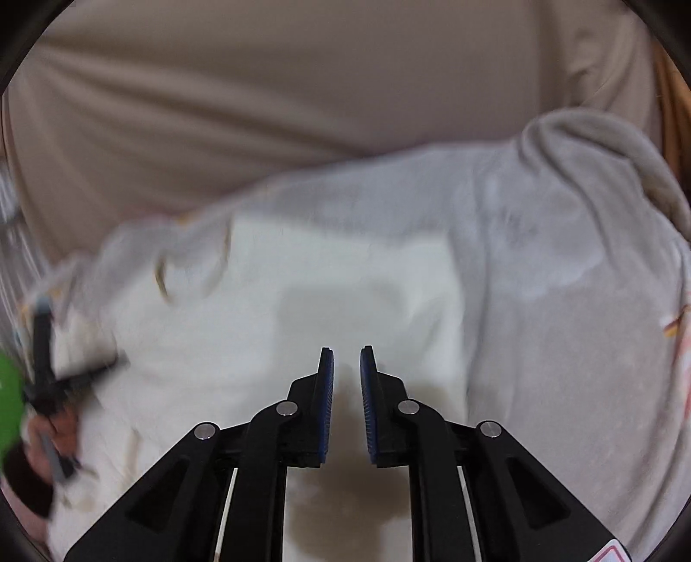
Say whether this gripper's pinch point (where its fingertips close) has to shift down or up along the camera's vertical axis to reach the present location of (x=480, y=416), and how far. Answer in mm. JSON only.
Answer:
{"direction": "down", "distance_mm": 42}

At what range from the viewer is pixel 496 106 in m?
0.288

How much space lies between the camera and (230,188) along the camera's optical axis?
1.377 feet

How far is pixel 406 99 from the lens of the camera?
0.302 meters

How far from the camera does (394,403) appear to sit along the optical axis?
8.2 cm

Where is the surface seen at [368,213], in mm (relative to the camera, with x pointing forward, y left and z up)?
(292, -24, 82)

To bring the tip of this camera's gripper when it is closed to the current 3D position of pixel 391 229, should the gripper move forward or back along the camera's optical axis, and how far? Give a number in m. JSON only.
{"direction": "forward", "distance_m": 0.137}

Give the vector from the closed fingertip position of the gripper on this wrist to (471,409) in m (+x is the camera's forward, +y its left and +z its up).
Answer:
(0.010, -0.076, -0.039)

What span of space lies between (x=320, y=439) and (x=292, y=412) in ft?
0.041

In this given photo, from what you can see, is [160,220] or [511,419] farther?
[160,220]

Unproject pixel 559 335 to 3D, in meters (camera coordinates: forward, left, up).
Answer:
(0.145, -0.154, -0.035)

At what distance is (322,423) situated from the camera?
0.245 feet

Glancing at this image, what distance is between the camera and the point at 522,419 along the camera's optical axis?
0.120m

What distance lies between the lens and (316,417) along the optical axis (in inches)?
3.03

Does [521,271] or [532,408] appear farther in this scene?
[521,271]

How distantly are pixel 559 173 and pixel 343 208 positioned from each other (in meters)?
0.271

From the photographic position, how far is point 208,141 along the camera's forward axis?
0.339m

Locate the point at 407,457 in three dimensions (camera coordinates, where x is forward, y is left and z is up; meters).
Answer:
(0.064, -0.017, -0.049)

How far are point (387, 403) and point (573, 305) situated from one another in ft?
0.597

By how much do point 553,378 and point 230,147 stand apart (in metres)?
0.483

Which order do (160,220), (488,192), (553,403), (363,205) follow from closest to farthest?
(553,403), (488,192), (363,205), (160,220)

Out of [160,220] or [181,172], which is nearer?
[181,172]

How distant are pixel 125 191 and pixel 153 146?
14.9cm

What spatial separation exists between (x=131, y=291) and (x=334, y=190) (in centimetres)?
41.4

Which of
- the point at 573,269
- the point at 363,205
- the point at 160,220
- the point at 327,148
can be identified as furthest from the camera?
the point at 160,220

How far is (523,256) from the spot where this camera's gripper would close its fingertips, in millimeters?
179

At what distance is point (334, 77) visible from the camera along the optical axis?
277 millimetres
